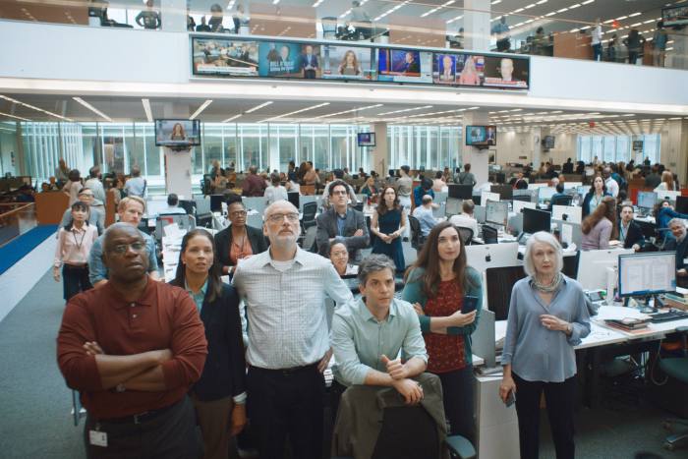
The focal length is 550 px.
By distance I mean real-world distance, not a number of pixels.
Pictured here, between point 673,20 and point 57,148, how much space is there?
22325 millimetres

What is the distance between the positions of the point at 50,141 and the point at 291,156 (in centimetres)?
1038

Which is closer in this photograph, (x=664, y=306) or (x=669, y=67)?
(x=664, y=306)

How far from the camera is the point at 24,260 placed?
32.7ft

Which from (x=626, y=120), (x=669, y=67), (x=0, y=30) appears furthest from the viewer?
(x=626, y=120)

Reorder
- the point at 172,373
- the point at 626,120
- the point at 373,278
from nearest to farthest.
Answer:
the point at 172,373
the point at 373,278
the point at 626,120

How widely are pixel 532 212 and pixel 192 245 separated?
251 inches

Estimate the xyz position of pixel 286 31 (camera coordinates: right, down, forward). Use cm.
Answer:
(-126, -434, 1206)

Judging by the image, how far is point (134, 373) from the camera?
203 cm

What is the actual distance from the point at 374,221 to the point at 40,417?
4.12 m

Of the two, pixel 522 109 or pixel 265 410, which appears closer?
pixel 265 410

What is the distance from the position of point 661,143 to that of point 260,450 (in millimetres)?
30149

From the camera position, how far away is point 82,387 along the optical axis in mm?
1986

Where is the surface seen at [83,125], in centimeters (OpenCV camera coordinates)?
(-1115, -445, 2347)

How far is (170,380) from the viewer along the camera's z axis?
81.9 inches

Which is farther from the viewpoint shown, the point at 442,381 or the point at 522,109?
the point at 522,109

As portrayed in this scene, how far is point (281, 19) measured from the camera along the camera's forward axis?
12062 millimetres

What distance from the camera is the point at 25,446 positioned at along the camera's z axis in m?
4.00

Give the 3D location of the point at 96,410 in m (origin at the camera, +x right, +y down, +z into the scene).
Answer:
(-0.94, 0.68, 2.08)

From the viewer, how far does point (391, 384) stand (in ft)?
8.14

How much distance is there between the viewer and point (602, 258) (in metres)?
5.07

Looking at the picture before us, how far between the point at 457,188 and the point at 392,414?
10047mm

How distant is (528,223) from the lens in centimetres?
818
